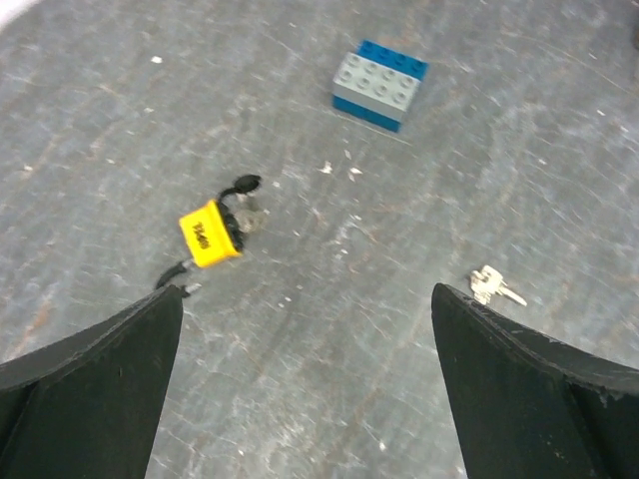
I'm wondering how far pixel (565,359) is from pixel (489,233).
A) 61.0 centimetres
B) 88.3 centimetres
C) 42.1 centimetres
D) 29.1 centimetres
D) 29.1 centimetres

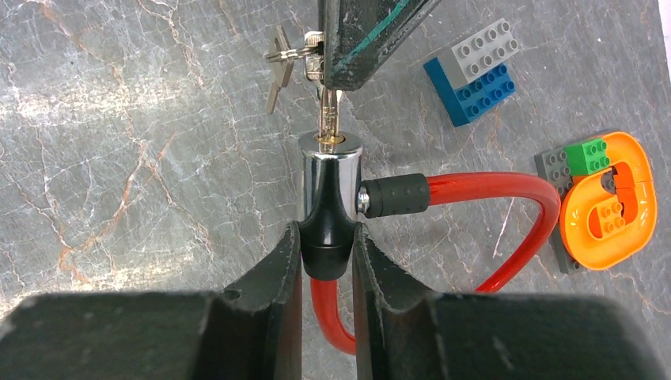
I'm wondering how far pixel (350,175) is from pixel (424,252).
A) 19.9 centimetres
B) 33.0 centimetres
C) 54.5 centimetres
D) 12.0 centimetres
A) 19.9 centimetres

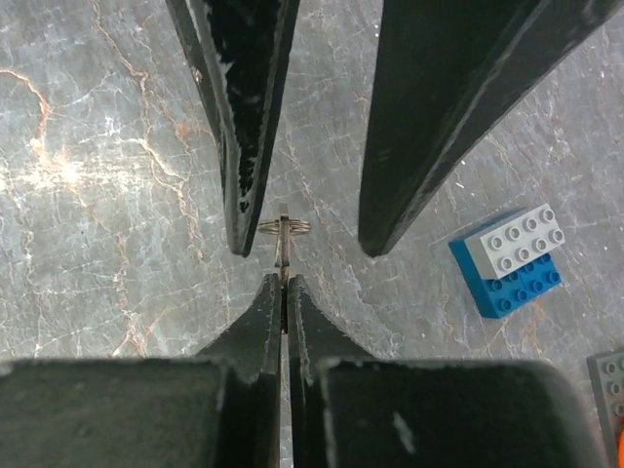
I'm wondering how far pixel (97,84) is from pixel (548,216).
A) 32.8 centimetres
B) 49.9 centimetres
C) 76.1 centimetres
A) 32.8 centimetres

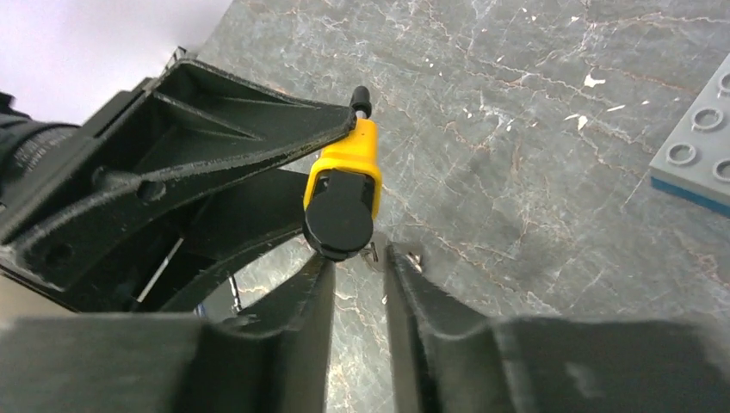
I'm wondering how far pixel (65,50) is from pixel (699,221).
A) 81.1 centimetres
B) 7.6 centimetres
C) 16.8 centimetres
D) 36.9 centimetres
A) 81.1 centimetres

